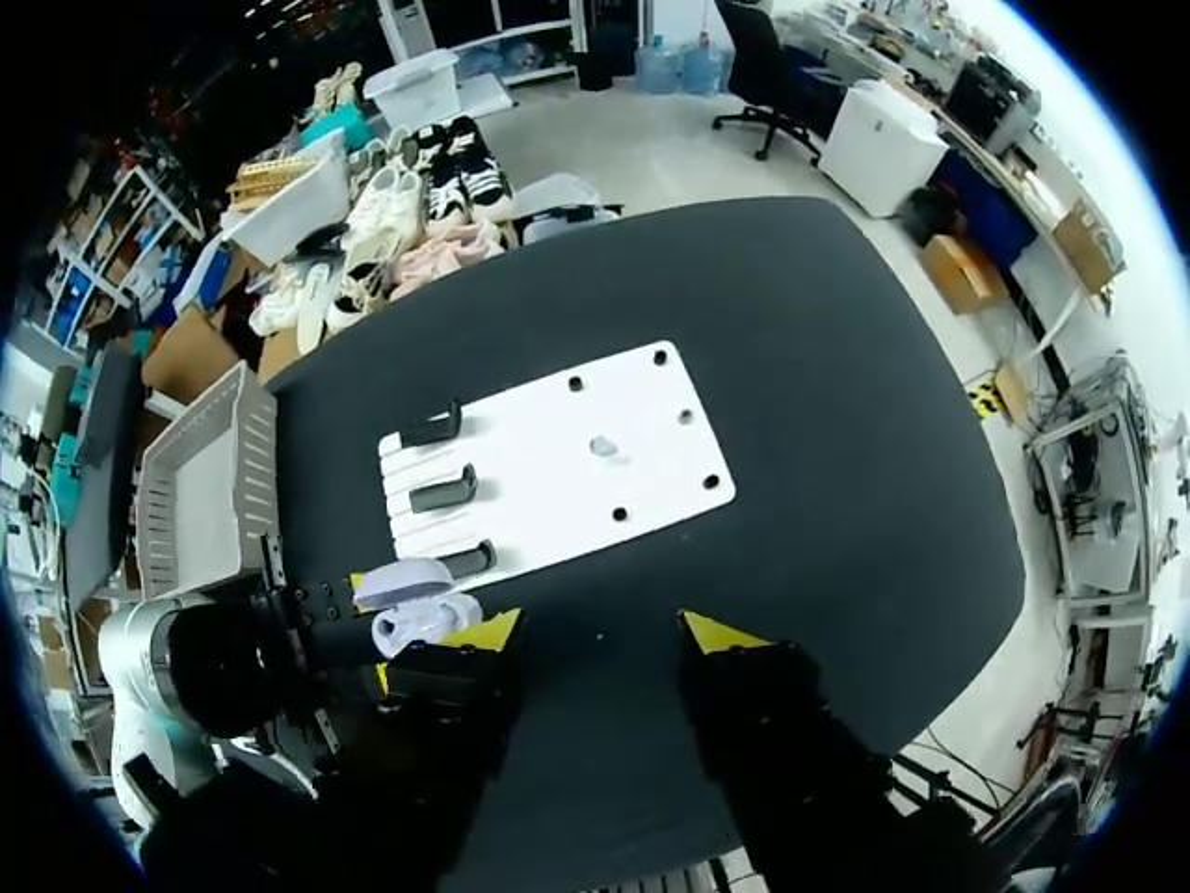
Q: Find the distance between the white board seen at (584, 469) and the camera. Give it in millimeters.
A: 327
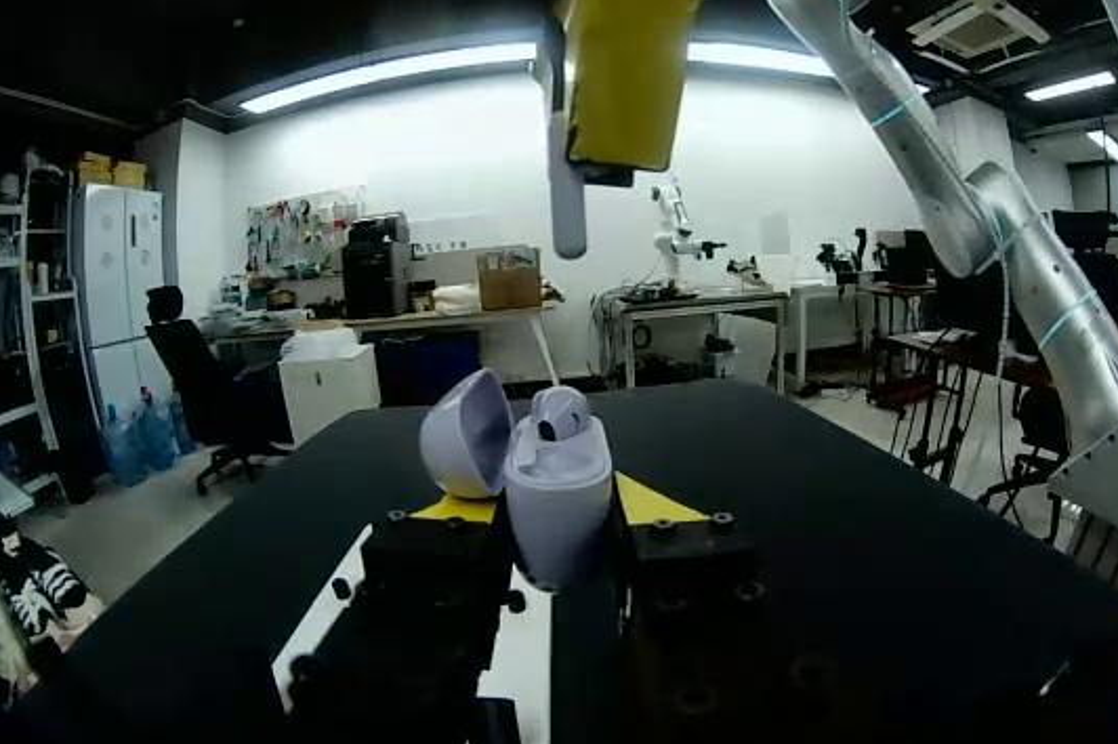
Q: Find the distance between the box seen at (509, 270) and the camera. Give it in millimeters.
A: 2490
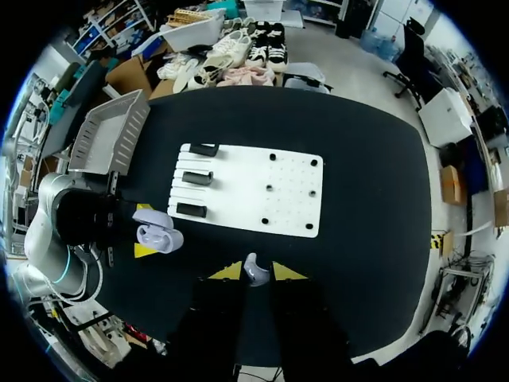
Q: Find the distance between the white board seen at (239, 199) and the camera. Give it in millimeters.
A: 307
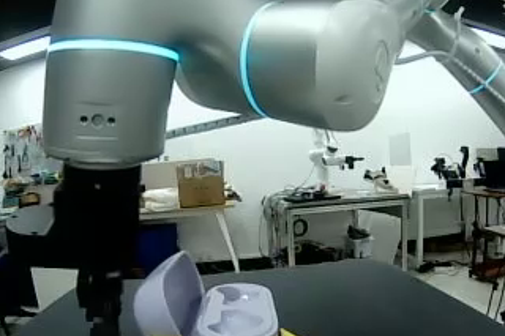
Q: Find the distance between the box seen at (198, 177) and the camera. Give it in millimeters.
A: 2486
